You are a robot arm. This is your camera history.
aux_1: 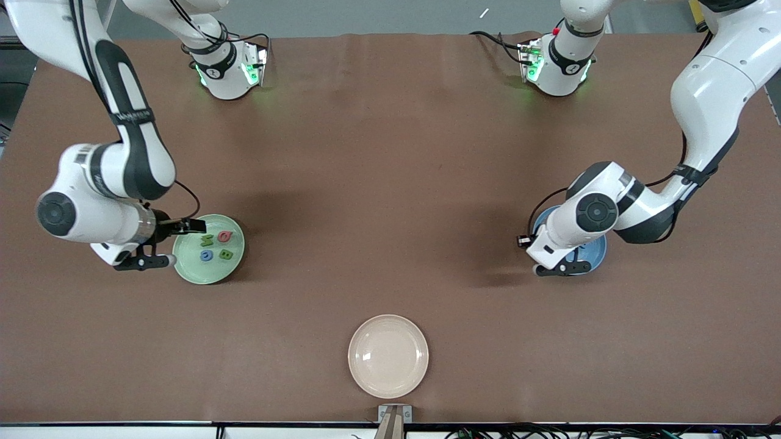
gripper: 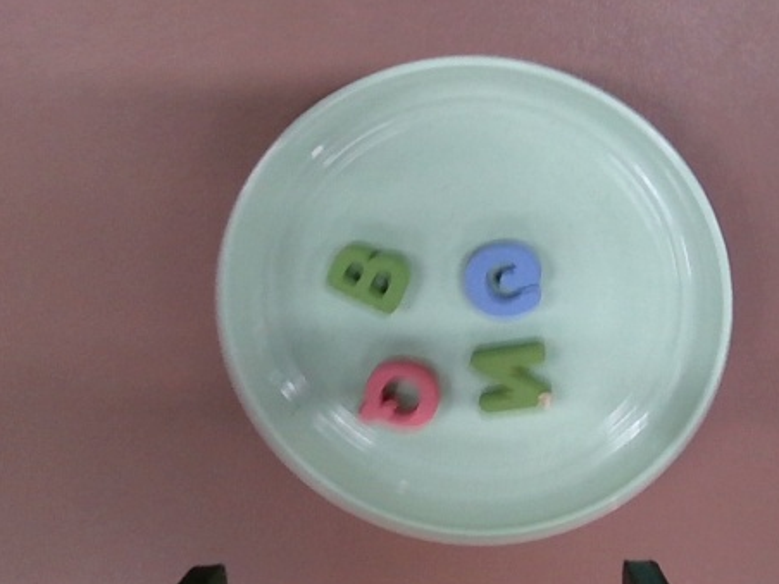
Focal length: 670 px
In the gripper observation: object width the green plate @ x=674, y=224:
0.196 m
